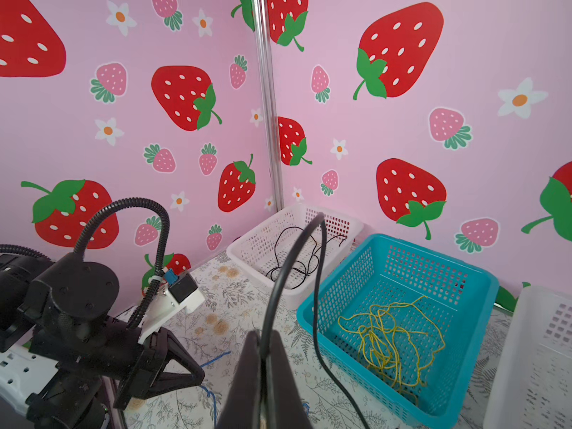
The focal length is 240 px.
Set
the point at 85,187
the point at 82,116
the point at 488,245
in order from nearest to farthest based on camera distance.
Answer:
the point at 82,116, the point at 85,187, the point at 488,245

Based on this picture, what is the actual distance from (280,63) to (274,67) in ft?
0.119

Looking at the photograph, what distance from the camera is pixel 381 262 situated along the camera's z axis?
0.682 m

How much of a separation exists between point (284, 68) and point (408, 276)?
2.274ft

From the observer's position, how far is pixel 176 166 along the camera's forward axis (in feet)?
2.295

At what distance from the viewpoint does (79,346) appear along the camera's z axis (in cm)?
24.2

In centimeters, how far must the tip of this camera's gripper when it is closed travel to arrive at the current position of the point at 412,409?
36.5

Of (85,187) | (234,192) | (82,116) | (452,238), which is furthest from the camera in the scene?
(234,192)

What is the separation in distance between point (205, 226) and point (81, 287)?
0.622 m

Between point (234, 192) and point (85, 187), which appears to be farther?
point (234, 192)

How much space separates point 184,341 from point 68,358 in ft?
1.120

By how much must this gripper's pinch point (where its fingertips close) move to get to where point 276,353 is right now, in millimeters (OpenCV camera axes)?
(7, -6, -15)

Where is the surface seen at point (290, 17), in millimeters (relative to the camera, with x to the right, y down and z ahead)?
(11, -549, 705)

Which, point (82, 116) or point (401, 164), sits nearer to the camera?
point (82, 116)

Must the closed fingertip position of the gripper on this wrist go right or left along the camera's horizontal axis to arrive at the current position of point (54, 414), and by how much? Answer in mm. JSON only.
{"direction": "left", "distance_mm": 328}

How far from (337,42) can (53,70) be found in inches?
26.41

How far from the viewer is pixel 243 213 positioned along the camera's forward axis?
0.950 metres

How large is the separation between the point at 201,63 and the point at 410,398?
2.882ft

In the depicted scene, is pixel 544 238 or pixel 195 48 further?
pixel 195 48

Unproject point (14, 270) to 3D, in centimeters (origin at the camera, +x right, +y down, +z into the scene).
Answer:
(-30.5, 5.9, 24.2)

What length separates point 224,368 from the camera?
1.666 feet

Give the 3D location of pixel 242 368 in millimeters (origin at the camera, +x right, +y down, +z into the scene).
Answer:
(-14, 44, 73)

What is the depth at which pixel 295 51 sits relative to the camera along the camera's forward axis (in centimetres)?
73.7

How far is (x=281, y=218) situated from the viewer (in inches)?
32.26

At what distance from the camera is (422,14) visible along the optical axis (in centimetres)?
50.9

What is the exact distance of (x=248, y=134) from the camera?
0.856 meters

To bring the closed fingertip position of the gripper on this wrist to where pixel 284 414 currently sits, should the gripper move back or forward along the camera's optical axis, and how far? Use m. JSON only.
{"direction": "back", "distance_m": 0.036}
